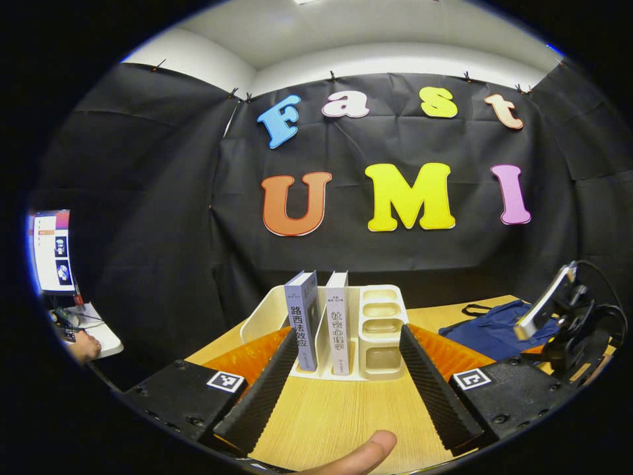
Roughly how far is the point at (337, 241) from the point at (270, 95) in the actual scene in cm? 103.9
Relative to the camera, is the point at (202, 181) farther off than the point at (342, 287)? Yes
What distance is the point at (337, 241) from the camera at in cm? 78.3
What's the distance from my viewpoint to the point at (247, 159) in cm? 91.1
